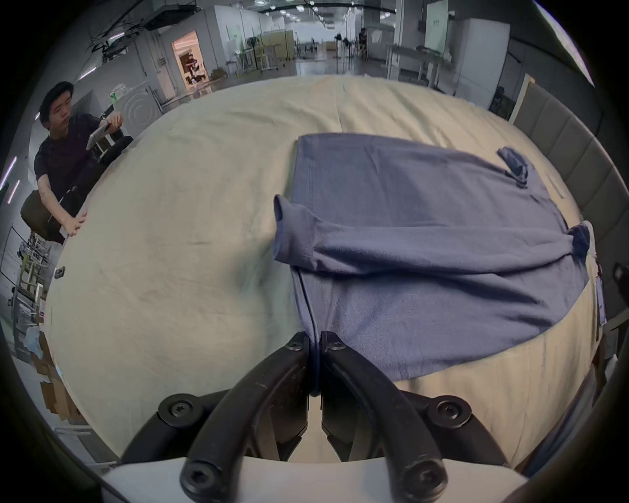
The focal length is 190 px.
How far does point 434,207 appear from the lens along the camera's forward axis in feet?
0.58

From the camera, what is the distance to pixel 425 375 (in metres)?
0.12

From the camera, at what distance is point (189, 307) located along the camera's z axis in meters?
0.15

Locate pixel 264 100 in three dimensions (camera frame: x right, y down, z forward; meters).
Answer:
(-0.141, -0.426, 0.397)

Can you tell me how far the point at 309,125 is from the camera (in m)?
0.29

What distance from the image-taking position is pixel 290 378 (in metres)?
0.07

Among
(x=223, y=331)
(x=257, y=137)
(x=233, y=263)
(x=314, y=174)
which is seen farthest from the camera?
(x=257, y=137)

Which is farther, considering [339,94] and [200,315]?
[339,94]

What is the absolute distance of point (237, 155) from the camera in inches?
10.04

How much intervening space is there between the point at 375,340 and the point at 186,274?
191 millimetres

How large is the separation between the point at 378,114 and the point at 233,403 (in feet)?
1.53

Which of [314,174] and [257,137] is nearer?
[314,174]

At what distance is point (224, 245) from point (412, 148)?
274 mm

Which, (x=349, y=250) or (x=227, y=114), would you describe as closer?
(x=349, y=250)

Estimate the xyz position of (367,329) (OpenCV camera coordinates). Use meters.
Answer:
(0.042, 0.062, 0.137)

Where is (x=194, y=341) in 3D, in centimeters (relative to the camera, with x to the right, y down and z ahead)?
(-10.9, 8.1, 13.4)

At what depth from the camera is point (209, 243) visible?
0.592ft

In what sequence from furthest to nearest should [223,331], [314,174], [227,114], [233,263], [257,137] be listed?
[227,114] → [257,137] → [314,174] → [233,263] → [223,331]

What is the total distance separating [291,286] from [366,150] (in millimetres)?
200

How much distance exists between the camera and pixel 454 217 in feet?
0.57

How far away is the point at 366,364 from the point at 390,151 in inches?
9.73

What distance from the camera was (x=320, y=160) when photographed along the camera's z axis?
0.715 feet

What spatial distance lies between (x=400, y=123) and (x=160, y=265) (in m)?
0.47
